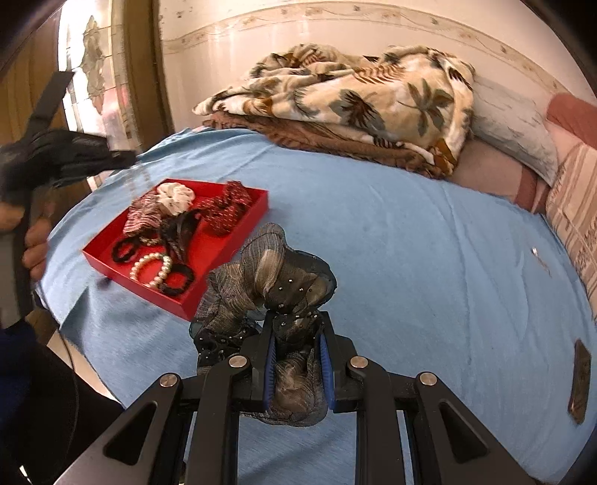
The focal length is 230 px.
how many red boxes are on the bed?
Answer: just one
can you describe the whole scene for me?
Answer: it's a bedroom view of a bed covered with a blue sheet, with a folded patterned blanket and some pillows at the far side. an open red box holding scrunchies, hair ties and a beaded loop sits on the left, and black gripper jaws hold a dark sheer scrunchie in front. at the left edge, a hand is holding another black device.
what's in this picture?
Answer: a gripper is holding a sheer dark scrunchie over a bed with a blue sheet, with a red box of hair accessories nearby.
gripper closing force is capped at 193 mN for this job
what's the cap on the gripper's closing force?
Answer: 193 mN
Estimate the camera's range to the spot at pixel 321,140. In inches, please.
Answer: 22.6
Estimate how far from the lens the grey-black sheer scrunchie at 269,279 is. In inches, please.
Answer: 4.6
